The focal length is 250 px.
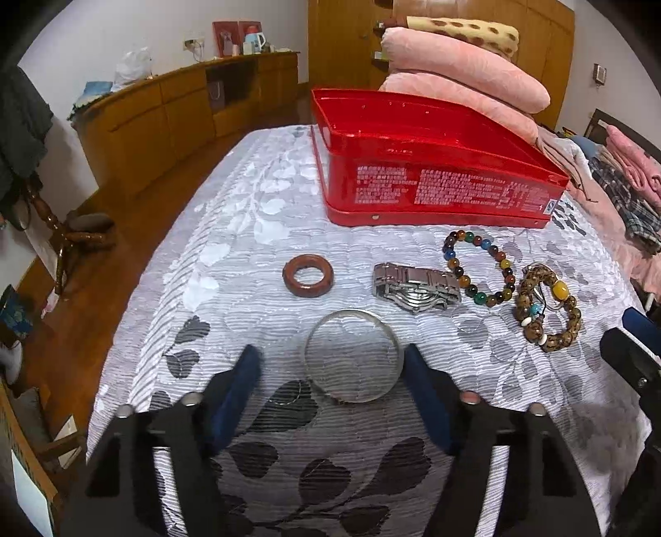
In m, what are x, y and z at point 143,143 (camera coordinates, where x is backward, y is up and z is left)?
(-0.922, 0.728, 0.991)

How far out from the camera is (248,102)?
61.05 inches

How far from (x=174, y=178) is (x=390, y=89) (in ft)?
4.027

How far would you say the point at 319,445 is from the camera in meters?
0.092

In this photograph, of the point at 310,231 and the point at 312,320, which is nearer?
the point at 312,320

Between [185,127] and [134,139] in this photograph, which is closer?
[134,139]

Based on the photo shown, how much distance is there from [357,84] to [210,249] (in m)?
3.813

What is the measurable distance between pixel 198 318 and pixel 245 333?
3.1 centimetres

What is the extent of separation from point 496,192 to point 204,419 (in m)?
0.230

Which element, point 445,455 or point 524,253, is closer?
point 445,455

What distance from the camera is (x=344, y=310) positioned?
136mm

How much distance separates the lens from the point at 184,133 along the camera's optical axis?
3.795ft

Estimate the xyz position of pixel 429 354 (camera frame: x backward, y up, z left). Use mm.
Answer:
(-120, -38, -51)

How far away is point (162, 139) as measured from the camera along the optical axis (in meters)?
1.033

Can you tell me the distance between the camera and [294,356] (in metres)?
0.119

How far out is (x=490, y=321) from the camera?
13.2 cm

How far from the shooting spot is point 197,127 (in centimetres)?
122.9
